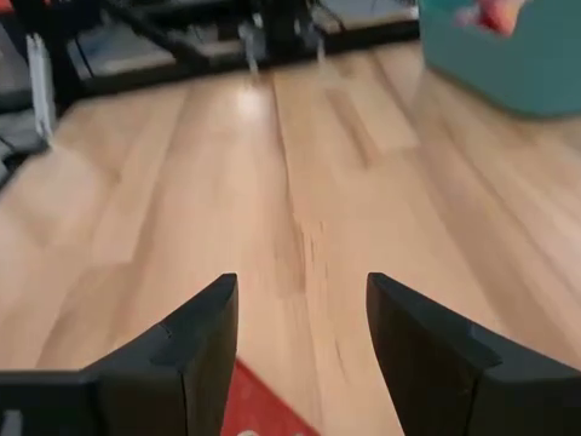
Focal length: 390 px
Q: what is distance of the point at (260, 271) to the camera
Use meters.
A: 0.29 m
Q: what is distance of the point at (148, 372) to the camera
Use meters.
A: 0.05 m
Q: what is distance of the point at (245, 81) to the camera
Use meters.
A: 0.59 m
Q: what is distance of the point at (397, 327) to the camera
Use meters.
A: 0.09 m
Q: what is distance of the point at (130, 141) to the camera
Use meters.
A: 0.49 m
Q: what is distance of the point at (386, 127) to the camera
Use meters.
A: 0.43 m
